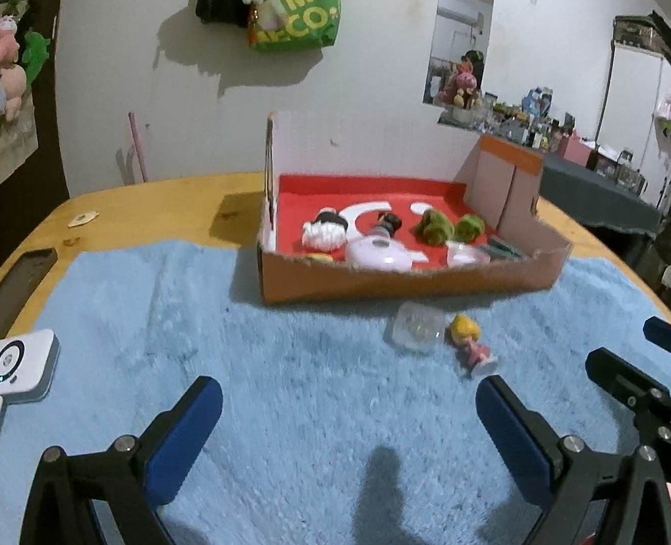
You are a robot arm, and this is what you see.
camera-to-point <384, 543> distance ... 9.9 centimetres
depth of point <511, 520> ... 10.1 centimetres
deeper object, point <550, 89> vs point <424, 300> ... point <550, 89>
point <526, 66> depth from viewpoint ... 109.7 centimetres
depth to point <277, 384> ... 16.8 centimetres
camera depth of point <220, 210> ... 35.5 centimetres
